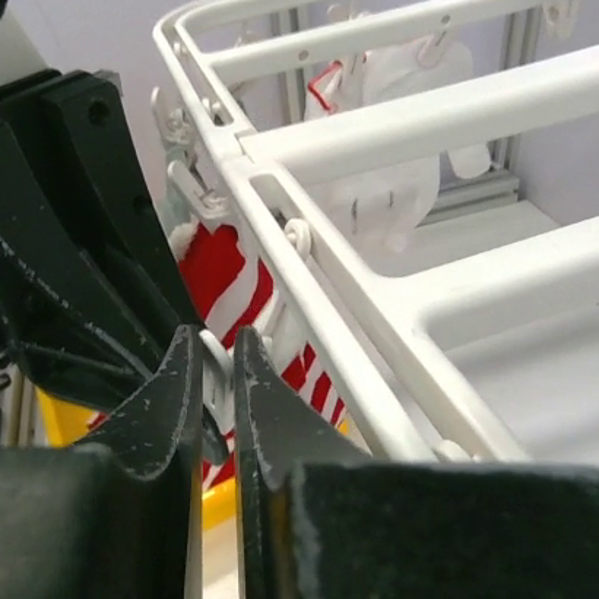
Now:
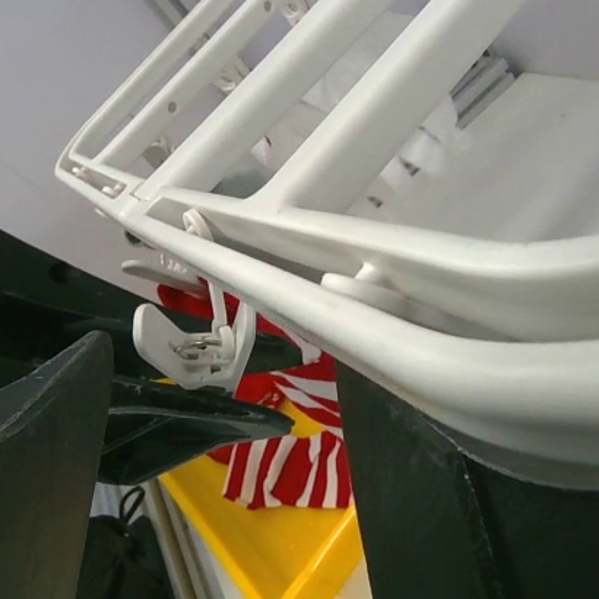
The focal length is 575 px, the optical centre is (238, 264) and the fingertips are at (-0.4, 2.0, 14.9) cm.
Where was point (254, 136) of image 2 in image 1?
[375, 162]
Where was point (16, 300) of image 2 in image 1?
[95, 197]
